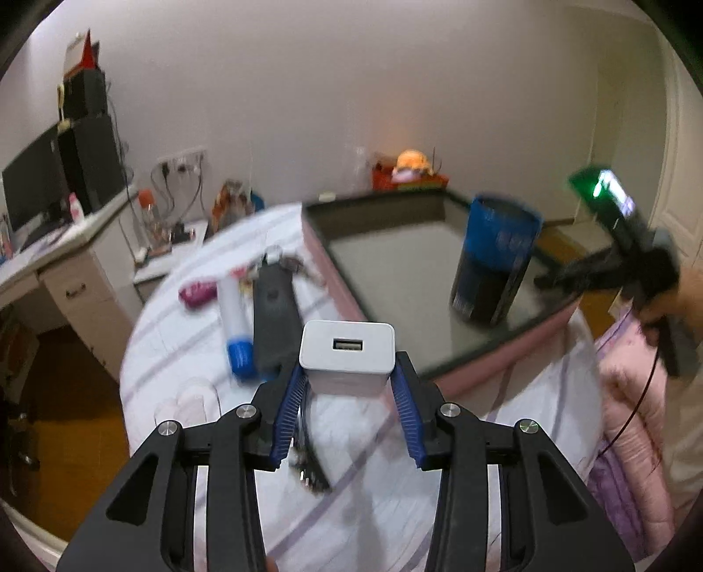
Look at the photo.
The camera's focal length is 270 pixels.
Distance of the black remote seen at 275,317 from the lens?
Its depth is about 234 millimeters.

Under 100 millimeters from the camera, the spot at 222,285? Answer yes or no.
no

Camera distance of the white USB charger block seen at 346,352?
The camera is 109 millimeters from the white USB charger block seen at 346,352.

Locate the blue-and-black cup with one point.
496,260

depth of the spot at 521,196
1738 millimeters, roughly.

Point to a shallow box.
395,263

